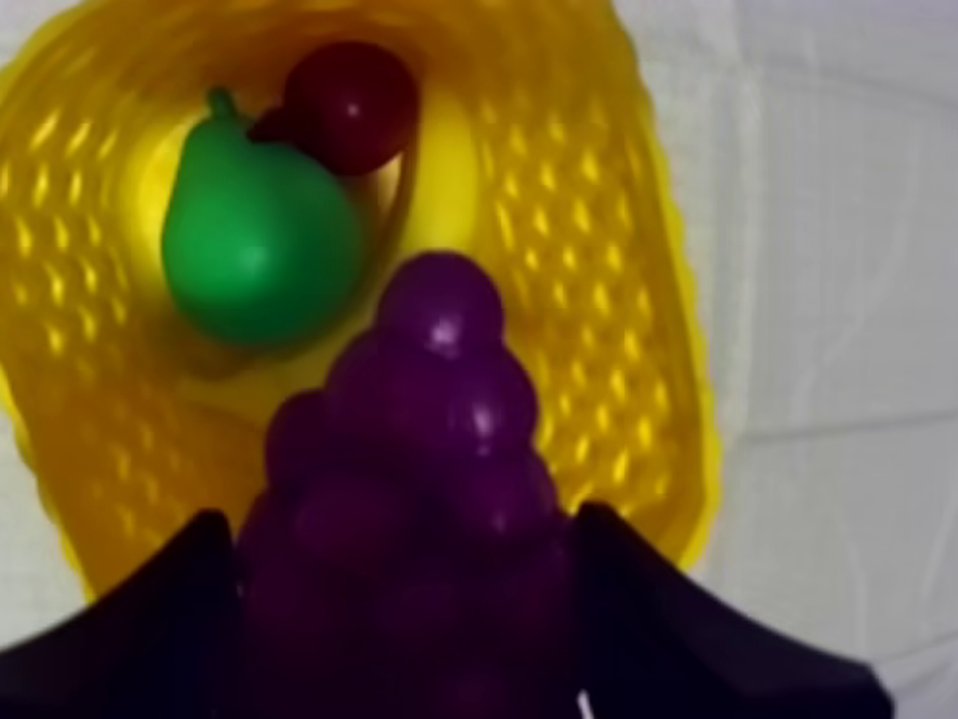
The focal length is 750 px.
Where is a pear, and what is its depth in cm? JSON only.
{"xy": [255, 241], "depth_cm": 21.0}
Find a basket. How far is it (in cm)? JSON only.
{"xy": [640, 290], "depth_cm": 21.9}
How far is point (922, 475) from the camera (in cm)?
35.5
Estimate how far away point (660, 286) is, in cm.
20.8
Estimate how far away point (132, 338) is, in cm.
22.0
